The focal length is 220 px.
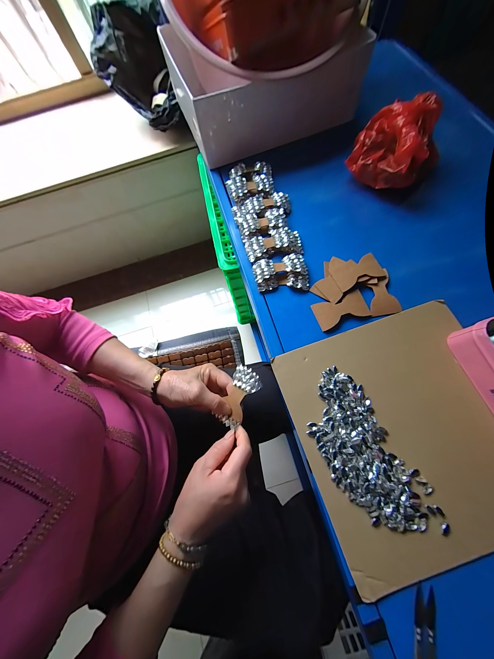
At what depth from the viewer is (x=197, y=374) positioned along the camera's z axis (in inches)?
12.23

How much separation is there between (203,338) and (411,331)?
39.8cm

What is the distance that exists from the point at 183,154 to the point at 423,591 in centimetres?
119.1

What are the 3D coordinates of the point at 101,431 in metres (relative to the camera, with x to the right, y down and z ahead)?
(-0.142, 0.099, 0.213)

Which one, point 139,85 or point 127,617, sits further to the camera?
point 139,85

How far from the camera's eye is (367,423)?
0.29 metres

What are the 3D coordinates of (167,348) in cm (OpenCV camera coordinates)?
(-19.2, 4.5, 52.4)

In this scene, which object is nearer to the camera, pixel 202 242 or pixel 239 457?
pixel 239 457

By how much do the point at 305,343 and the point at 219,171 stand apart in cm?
43.4

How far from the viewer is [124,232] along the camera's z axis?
3.573 ft

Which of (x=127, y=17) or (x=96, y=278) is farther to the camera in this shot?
(x=96, y=278)

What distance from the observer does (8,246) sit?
3.251 feet

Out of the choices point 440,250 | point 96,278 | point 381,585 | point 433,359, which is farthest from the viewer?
point 96,278

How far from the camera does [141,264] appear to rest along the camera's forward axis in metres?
1.25

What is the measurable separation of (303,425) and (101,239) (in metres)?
1.27

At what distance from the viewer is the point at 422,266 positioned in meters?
0.38

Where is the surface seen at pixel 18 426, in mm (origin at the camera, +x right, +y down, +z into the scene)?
(-169, 72, 161)

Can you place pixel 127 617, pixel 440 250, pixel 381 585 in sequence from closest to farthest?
pixel 127 617, pixel 381 585, pixel 440 250

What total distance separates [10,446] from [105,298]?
1213 mm

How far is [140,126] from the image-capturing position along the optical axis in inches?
34.04

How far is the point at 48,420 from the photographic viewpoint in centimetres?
17.6

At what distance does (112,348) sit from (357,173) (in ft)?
1.76

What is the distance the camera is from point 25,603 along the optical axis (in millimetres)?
138
